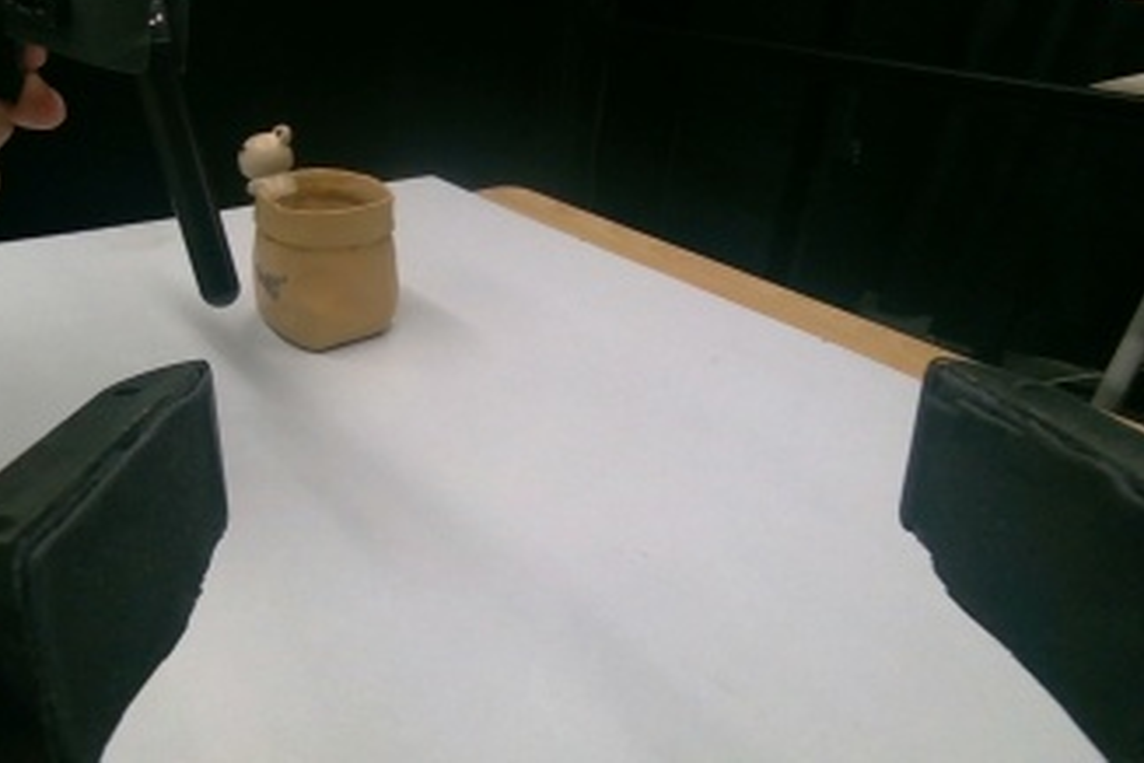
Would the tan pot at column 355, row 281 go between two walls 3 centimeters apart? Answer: no
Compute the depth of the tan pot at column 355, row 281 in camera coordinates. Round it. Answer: Roughly 15 inches.
